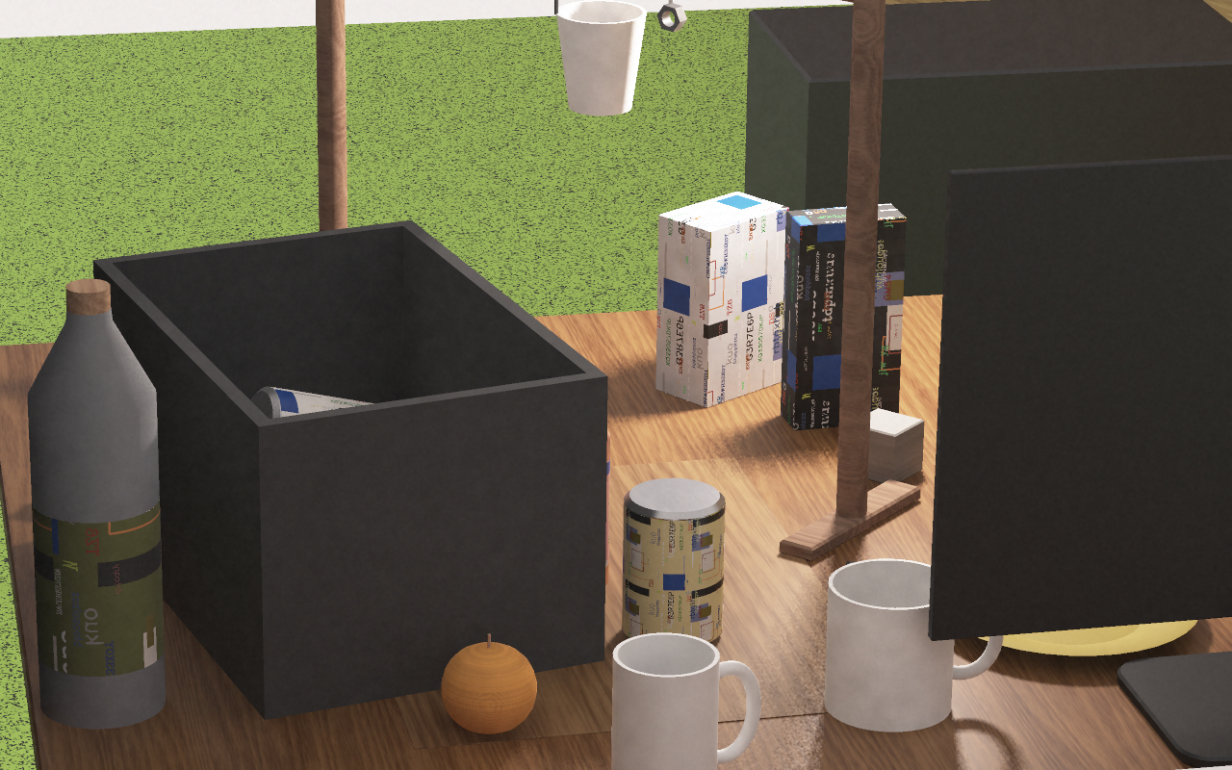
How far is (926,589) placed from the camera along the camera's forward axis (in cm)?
283.0

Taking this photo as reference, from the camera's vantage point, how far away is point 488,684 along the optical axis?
107.85 inches

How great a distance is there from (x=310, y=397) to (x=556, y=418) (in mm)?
312

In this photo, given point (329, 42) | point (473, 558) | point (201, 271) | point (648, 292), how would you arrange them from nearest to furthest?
point (473, 558)
point (201, 271)
point (329, 42)
point (648, 292)

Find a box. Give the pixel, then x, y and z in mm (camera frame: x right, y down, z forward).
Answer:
(720,298), at (88, -72, 3352)

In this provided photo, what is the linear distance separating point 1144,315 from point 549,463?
1.429ft

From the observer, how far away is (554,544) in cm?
284.1

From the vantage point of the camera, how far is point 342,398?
3.08 meters

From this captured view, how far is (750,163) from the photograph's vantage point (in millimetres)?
4812

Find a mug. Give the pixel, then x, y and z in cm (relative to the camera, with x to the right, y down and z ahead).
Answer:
(674, 704), at (3.8, 20.9, 261.5)

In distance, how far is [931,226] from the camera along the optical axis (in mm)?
4583

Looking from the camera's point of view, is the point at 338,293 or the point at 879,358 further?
the point at 879,358

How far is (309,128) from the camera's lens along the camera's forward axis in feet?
22.70

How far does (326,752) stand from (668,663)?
25.2cm

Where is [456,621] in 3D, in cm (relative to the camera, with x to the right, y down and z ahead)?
(-11.3, 16.8, 282.9)

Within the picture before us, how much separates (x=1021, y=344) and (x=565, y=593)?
1.308 feet

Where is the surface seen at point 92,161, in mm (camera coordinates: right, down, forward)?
(-882, -377, 6728)

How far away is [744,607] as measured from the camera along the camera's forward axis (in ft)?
9.79
